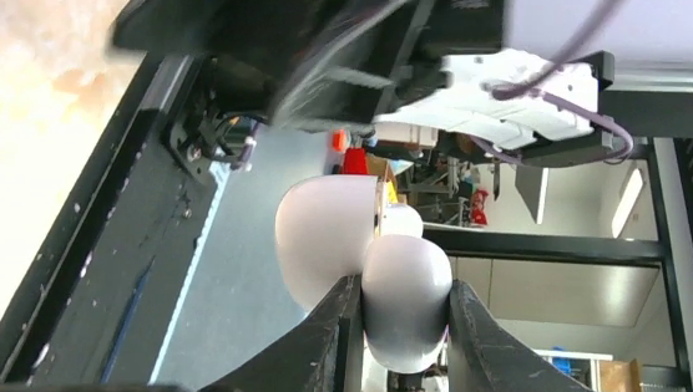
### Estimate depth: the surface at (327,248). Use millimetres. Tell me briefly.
The estimated depth of the surface at (327,248) from the camera is 138 mm.

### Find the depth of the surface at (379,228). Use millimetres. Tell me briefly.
The estimated depth of the surface at (379,228) from the camera is 138 mm.

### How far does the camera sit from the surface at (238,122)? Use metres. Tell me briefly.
The depth of the surface at (238,122) is 0.594 m.

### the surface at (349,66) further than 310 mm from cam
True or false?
False

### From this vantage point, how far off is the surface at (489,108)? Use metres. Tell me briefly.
From where the picture was taken, the surface at (489,108) is about 0.468 m away.

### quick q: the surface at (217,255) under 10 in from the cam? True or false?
False

